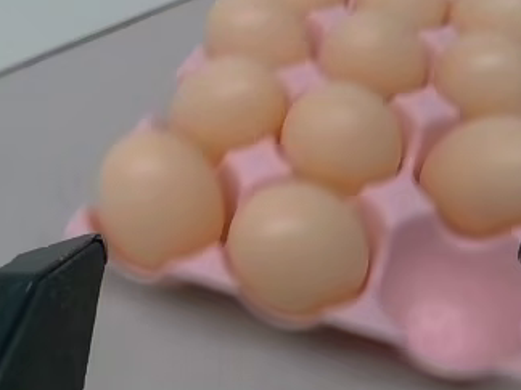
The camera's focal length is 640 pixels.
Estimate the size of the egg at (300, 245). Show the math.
Actual size ≈ 3.9 cm
Edges: (234, 271), (360, 222)
Apparent size = √((360 − 234)² + (271 − 222)²) = 135 px
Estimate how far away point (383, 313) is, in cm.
16.5
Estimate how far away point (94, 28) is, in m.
0.31
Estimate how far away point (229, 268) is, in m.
0.17
